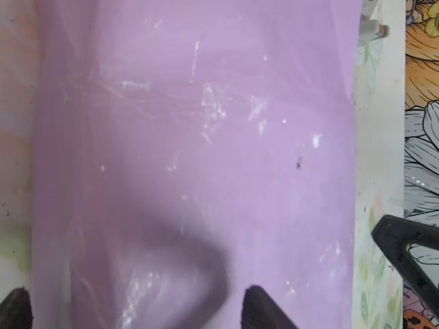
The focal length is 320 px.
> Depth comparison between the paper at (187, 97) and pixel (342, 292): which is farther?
Pixel (342, 292).
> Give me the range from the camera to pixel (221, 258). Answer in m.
0.102 meters.
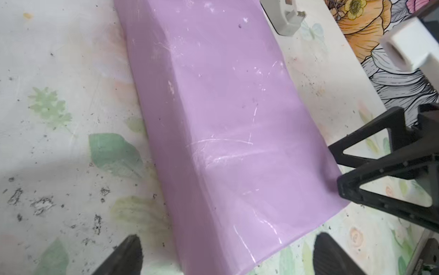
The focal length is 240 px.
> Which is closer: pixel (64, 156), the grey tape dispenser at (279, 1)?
Pixel (64, 156).
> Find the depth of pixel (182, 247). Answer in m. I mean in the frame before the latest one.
0.090 meters.
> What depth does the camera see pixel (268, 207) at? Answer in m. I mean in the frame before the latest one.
0.121 meters.
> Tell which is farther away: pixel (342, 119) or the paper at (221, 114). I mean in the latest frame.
Pixel (342, 119).
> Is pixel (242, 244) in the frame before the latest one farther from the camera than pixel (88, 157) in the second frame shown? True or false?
False.
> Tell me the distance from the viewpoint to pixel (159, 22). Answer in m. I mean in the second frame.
0.175 meters.
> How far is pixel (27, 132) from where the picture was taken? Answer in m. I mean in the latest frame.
0.178 meters.
